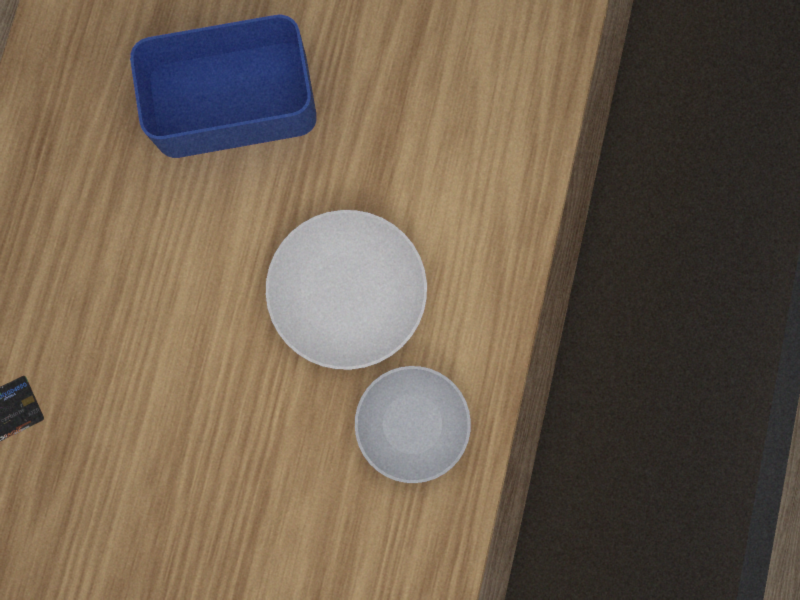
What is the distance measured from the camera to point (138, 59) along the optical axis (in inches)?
37.87

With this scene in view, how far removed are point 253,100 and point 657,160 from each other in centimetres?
64.1

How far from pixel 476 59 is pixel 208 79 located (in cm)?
30.5

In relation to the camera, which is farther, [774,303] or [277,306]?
[277,306]

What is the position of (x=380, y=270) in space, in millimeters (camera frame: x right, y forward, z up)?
(-21, 975, 32)

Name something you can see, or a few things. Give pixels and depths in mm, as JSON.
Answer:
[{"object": "bowl", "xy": [346, 289], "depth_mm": 973}]

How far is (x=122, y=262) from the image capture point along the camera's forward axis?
98.2 cm

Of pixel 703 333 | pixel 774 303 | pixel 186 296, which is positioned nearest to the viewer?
pixel 774 303

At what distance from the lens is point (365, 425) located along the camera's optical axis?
0.937 m

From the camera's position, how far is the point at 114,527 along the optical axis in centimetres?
94.3

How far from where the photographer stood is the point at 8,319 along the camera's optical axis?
3.195 ft

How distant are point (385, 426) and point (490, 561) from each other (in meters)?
0.962

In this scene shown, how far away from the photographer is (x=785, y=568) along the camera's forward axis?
5.909 ft

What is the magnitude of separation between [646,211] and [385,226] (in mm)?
535

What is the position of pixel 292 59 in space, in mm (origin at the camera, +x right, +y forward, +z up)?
(-122, 1010, 273)

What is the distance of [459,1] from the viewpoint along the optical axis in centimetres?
102.2

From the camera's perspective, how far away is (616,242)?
1.503 m

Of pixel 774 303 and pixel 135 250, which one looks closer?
pixel 774 303
